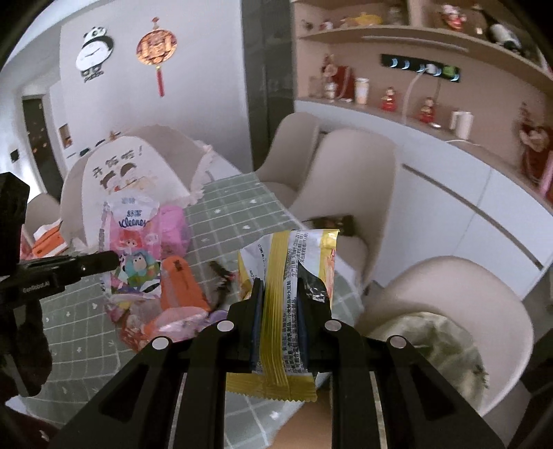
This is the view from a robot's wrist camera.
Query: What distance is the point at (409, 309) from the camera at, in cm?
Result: 28.5
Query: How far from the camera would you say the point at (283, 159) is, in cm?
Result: 120.4
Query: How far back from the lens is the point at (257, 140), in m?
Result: 2.001
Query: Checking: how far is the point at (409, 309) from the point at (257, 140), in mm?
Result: 2048
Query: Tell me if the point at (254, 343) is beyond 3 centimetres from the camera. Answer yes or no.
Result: Yes
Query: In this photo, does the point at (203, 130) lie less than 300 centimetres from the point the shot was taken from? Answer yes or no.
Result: Yes
